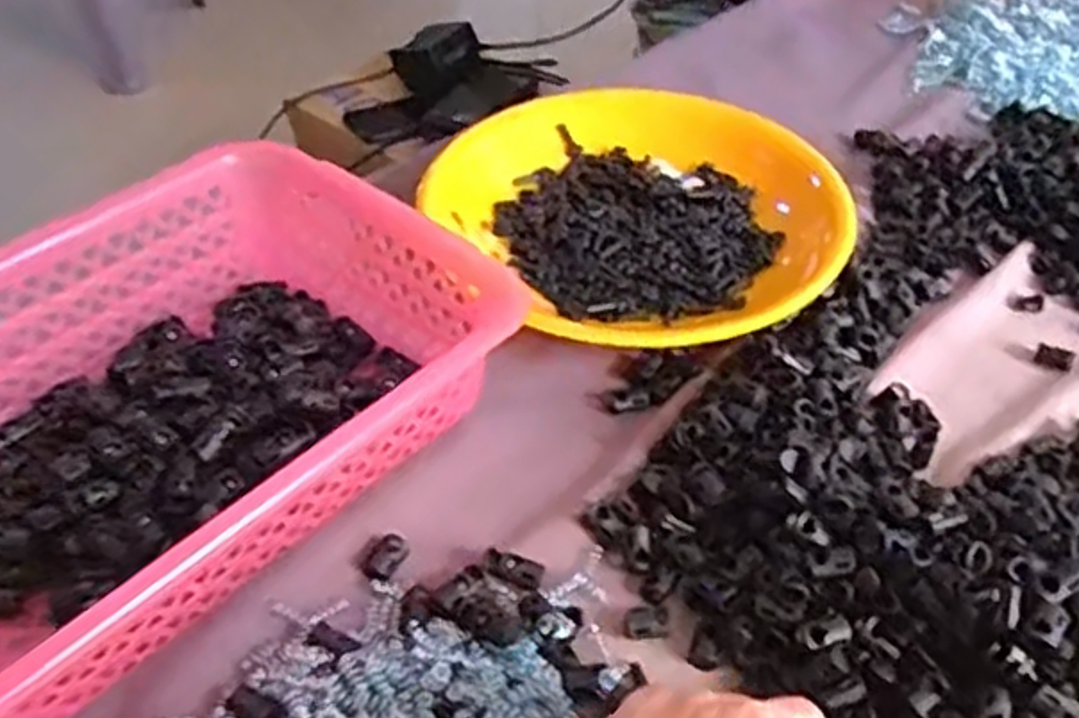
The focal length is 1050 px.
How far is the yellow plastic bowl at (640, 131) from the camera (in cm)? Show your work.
Endpoints: (417, 207), (858, 207)
Physical size ≈ 25.7 cm
Size in the image = 858 - 417 = 441 px
Depth = focal length · physical size / size in the image = 1050 · 25.7 / 441 = 61.2 cm
